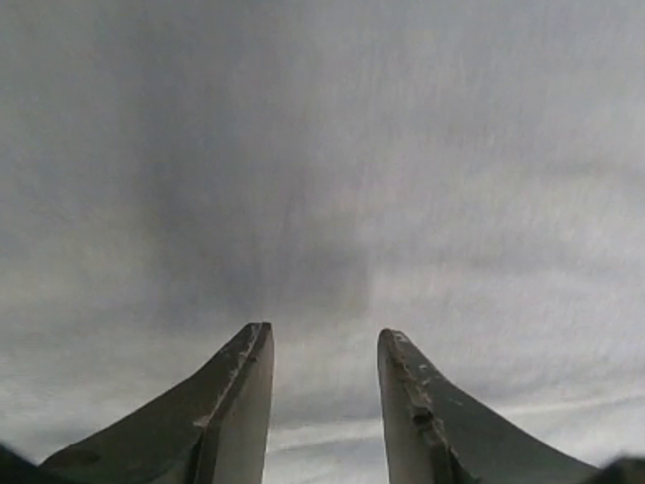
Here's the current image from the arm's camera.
Looking at this photo, what's the depth of point 421,17?
A: 0.138 metres
B: 0.015 metres
C: 0.067 metres
D: 0.032 metres
Answer: A: 0.138 metres
How far back from the lens is point 574,55?
A: 0.151 metres
B: 0.245 metres
Answer: A: 0.151 metres
distance from camera to point 419,130?
A: 0.709 metres
B: 0.250 metres
C: 0.421 metres
D: 0.148 metres
Answer: D: 0.148 metres
Tell me the distance from the viewpoint to point 431,378.
A: 0.052 metres
B: 0.110 metres
Answer: B: 0.110 metres
For point 349,228 and point 90,105, whose distance to the camera is larger?
A: point 90,105
B: point 349,228
Answer: B: point 349,228
In this picture, how far from the camera is point 243,421?
A: 0.118 metres
B: 0.072 metres
Answer: A: 0.118 metres
Distance of point 421,17 relative to point 419,130?
Answer: 0.024 metres.
